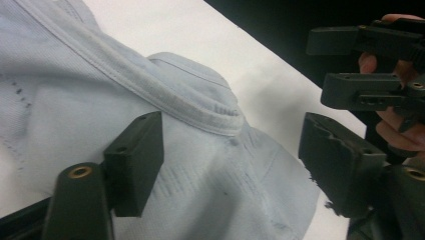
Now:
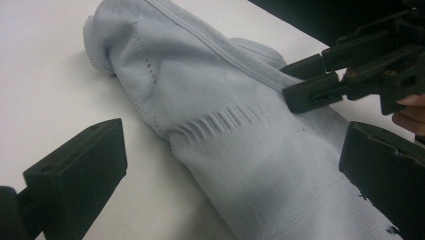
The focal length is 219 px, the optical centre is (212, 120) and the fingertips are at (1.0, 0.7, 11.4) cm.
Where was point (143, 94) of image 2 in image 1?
[12, 131]
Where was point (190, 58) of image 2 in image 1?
[81, 85]
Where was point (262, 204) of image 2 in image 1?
out of view
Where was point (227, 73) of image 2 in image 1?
[133, 108]
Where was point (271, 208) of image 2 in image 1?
out of view
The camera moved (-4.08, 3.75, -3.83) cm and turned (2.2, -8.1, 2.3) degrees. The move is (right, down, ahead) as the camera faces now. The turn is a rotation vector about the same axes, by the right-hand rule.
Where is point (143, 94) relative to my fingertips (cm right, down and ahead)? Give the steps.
In image 1: (12, 131)
Lens distortion: small
With the camera's turn undone = (12, 131) rotated by (-2.2, 8.1, -2.3) degrees = (63, 144)
Parallax in x = 63 - 143 = -80 px
Pixels from centre = 63 - 212 = -149 px
Depth = (focal length * move right - pixels from centre * move ahead) / parallax = (219 * (-4.08) - (-149) * (-3.83)) / (-80) = (-893.52 - 570.67) / (-80) = -1464.19 / (-80) = 18.3 cm
Right of the camera = (x - centre x) * depth / focal length = (143 - 212) * 18.3 / 219 = -5.8 cm
Down from the camera = (y - centre y) * depth / focal length = (94 - 120) * 18.3 / 219 = -2.2 cm
Offset = (right, down, depth) - fingertips = (-5.8, -2.2, 18.3) - (1.0, 0.7, 11.4) = (-6.8, -2.9, 6.9) cm
Is that point where the fingertips would close? no
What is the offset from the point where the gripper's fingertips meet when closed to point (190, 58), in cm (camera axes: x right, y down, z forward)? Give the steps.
In image 1: (81, 85)
Lens distortion: small
With the camera's turn undone = (81, 85) rotated by (-2.2, 8.1, -2.3) degrees = (119, 100)
Parallax in x = 119 - 190 = -71 px
Pixels from centre = 119 - 212 = -93 px
Depth = (focal length * move right - pixels from centre * move ahead) / parallax = (219 * (-4.08) - (-93) * (-3.83)) / (-71) = (-893.52 - 356.19) / (-71) = -1249.71 / (-71) = 17.6 cm
Right of the camera = (x - centre x) * depth / focal length = (190 - 212) * 17.6 / 219 = -1.8 cm
Down from the camera = (y - centre y) * depth / focal length = (58 - 120) * 17.6 / 219 = -5.0 cm
Offset = (right, down, depth) - fingertips = (-1.8, -5.0, 17.6) - (1.0, 0.7, 11.4) = (-2.8, -5.7, 6.2) cm
Is that point where the fingertips would close? no
